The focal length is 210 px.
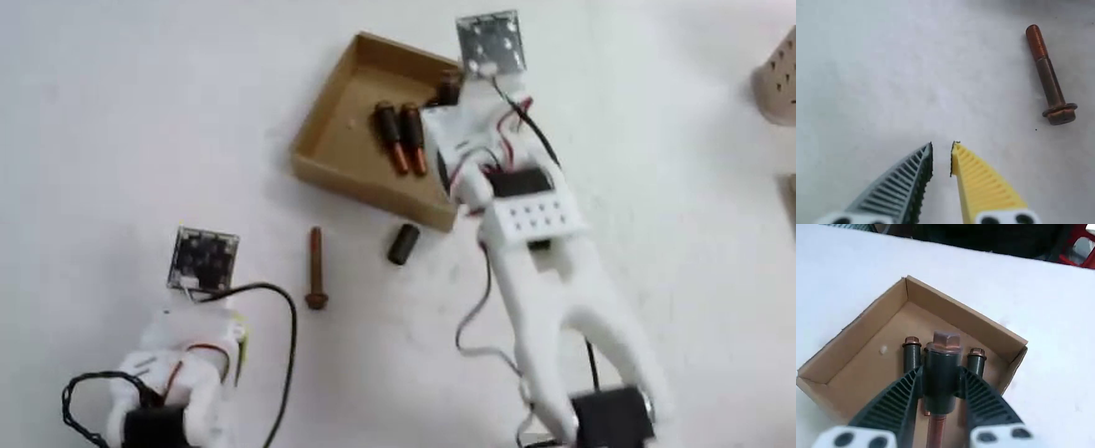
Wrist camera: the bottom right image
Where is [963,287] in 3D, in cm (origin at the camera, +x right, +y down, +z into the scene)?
(1.7, -6.8, 29.3)

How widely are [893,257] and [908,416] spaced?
293 millimetres

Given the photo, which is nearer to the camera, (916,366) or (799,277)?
(916,366)

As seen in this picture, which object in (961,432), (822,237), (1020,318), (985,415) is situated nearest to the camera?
(985,415)

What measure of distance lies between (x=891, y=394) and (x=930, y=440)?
5.1cm

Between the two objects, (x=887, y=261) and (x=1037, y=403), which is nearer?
(x=1037, y=403)

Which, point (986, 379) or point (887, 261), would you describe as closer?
point (986, 379)

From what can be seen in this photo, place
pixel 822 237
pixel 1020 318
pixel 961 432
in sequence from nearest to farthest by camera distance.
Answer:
pixel 961 432 < pixel 1020 318 < pixel 822 237

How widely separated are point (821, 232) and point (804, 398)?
11.68 inches

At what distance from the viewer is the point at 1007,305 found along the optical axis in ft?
0.910

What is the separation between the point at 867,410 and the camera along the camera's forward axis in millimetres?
87

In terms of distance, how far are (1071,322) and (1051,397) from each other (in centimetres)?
10.4

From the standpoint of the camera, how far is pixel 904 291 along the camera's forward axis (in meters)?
0.252

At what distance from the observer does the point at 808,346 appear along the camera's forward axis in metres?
0.251

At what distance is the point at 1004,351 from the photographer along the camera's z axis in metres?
0.228

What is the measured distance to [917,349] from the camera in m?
0.225

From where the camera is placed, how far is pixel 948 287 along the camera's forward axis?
11.55 inches

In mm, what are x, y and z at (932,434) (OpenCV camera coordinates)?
(-11, 60, 129)

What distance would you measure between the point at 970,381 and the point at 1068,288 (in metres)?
0.250

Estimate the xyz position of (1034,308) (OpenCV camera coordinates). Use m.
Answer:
(0.109, -0.036, 0.274)

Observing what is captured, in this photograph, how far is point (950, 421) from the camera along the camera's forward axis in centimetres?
20.7

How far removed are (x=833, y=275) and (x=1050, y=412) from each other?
1.093 feet

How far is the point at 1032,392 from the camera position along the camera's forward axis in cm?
21.9
